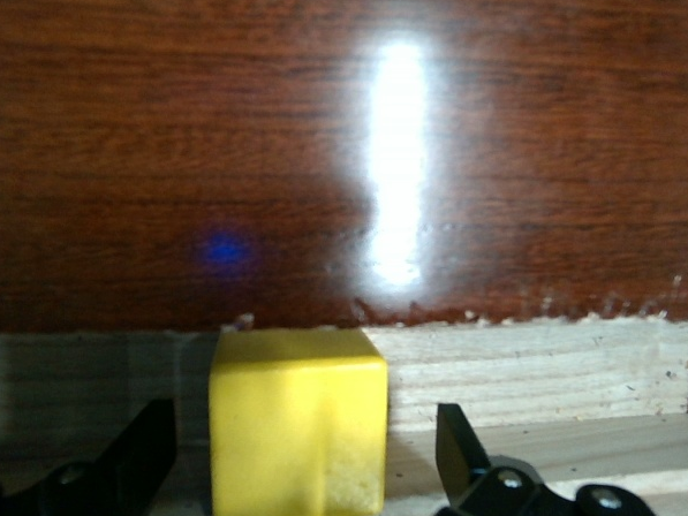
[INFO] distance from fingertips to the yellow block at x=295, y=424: 0.040m
